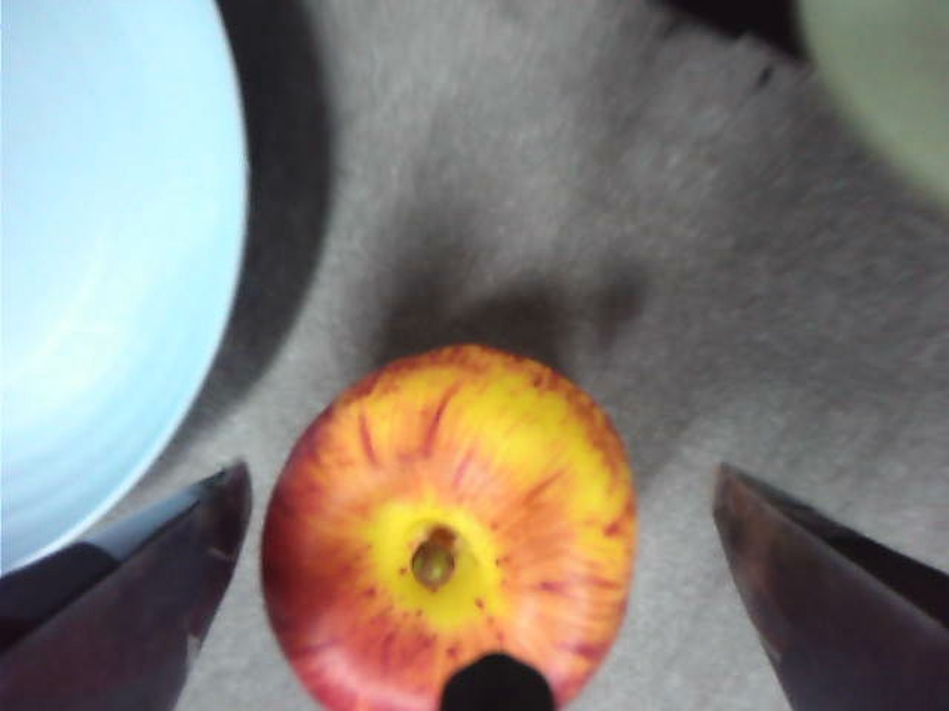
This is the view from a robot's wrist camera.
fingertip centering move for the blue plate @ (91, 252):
Left by 9 cm, up by 4 cm
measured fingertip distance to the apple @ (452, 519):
3 cm
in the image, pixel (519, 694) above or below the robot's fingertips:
Below
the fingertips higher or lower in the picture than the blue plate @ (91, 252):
Lower
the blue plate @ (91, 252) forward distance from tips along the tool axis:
4 cm
